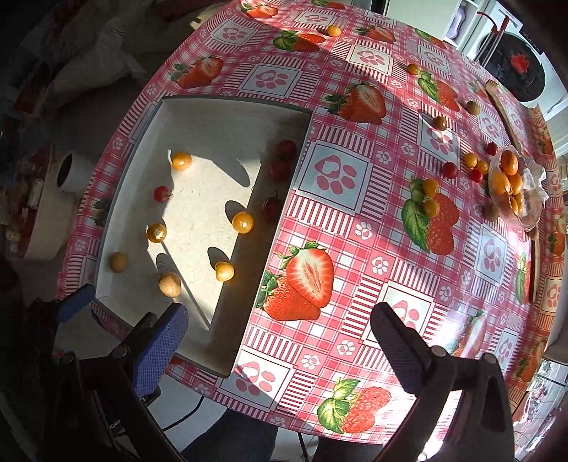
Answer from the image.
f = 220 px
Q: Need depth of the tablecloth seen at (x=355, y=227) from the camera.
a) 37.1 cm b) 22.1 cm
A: b
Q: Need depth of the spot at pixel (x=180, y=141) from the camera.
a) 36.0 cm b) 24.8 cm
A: b
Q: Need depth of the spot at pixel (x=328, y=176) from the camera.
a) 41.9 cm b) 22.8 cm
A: b
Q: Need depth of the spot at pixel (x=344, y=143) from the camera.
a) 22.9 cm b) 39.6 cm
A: a
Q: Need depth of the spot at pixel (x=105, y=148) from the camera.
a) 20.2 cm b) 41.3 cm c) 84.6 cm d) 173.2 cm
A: a
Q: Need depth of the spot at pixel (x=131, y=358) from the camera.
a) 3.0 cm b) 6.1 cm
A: b
